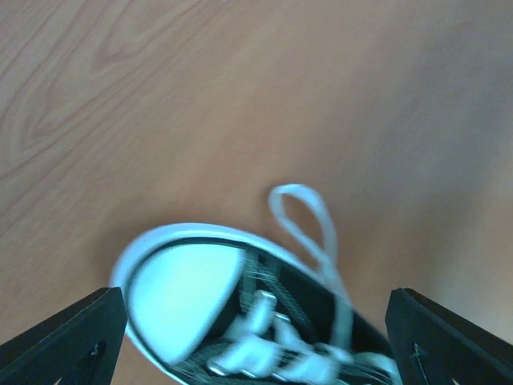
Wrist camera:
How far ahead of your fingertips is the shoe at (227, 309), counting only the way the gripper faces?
Ignoring sideways offset, the shoe at (227, 309) is ahead of the fingertips along the tool axis by 6.5 centimeters.
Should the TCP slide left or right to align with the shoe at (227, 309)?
With respect to the fingers, the shoe at (227, 309) is located on the left.
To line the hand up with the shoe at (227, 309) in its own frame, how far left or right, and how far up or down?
The in-plane displacement from the gripper axis to the shoe at (227, 309) amounts to 1.6 centimeters to the left and 6.6 centimeters down.
